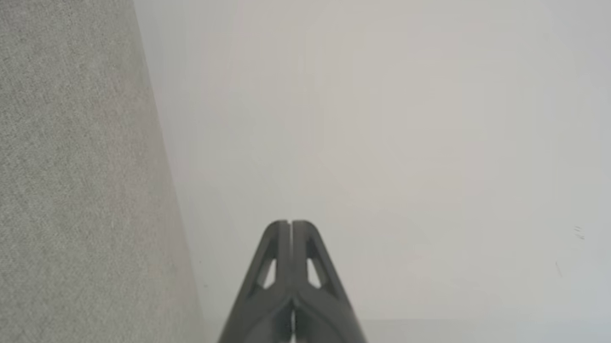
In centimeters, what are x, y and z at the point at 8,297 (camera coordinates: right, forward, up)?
(-13.0, 17.7, -5.5)

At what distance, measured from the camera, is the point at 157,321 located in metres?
0.360

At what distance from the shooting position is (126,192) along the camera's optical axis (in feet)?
0.978

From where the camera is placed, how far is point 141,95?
34.0 cm

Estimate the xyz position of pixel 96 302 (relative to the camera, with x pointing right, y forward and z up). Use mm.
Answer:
(-129, 252, -81)

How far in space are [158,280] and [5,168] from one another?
0.218m

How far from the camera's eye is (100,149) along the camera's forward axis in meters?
0.260

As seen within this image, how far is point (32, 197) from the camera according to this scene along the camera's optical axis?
193 millimetres

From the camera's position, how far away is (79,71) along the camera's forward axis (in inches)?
9.35

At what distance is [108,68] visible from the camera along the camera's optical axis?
27.6 centimetres

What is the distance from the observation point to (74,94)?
0.231 metres

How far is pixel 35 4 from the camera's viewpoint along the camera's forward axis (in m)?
0.198

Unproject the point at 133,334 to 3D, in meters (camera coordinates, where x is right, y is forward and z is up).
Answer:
(-0.128, 0.306, -0.122)
